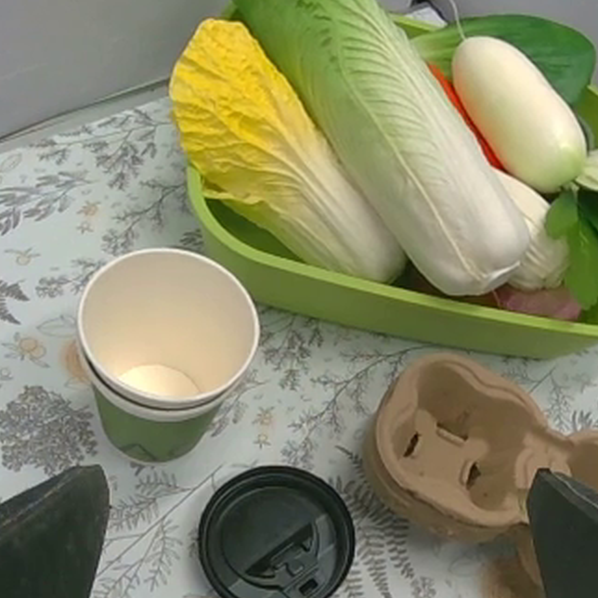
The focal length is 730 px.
What is the separation between the fingertips and the green basket seen at (275,279)? Report lengths in cm. Digits only. 34
Would the hand remain short of the round black lid seen at (275,530) following a 20 cm forward move along its axis? (yes/no) no
Teleop check — nudging the hand 50 cm forward, would it still be short of the small paper cup seen at (168,322)? (yes/no) no
how much to nudge the hand left or right for the round black lid seen at (275,530)
Report lengths in cm. Digits only. Positive means right. -3
How far would my fingertips travel in a straight line to get to the white vegetable seen at (528,123)? Report lengths in cm. Digits only. 43
Side offset from my fingertips to the small paper cup seen at (168,322)? Report lengths in cm. Digits only. Positive means right. -9
